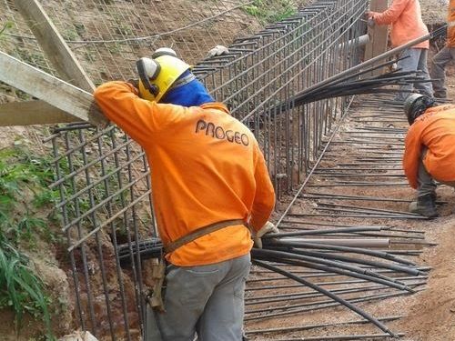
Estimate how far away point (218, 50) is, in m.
5.090
